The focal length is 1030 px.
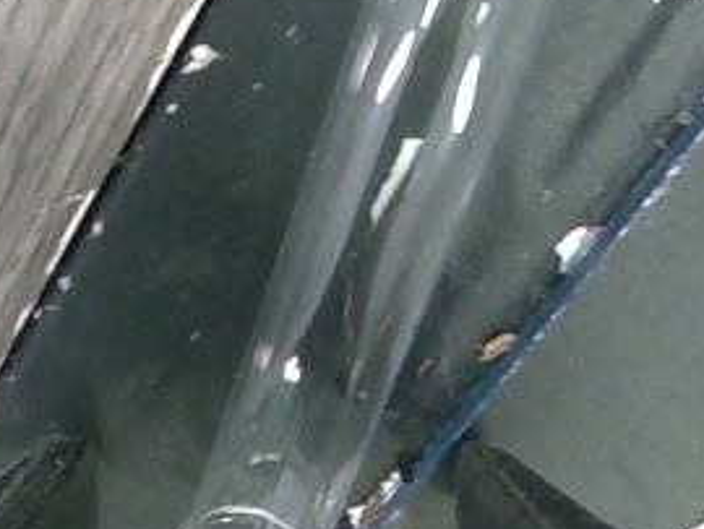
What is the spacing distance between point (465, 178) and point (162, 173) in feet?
0.130

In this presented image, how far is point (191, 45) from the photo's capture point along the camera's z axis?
0.419ft

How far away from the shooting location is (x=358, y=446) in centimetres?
15.3

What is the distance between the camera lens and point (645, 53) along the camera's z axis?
13.3 cm

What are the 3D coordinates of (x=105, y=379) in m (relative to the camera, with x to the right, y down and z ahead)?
(-0.036, 0.017, 0.145)

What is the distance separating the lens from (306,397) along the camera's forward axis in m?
0.149

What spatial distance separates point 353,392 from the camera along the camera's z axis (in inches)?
5.86

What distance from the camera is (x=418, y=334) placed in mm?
146

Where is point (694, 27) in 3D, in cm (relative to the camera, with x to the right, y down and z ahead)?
(4.2, -2.9, 13.2)

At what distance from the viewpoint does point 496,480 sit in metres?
0.127

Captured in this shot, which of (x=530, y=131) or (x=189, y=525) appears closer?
(x=530, y=131)

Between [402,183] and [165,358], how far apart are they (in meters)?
0.042

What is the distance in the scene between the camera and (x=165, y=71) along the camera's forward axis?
0.129m

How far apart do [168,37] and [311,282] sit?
0.038 metres

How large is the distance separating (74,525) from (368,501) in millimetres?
47

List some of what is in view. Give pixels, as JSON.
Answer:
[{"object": "clear tube", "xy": [361, 233]}]
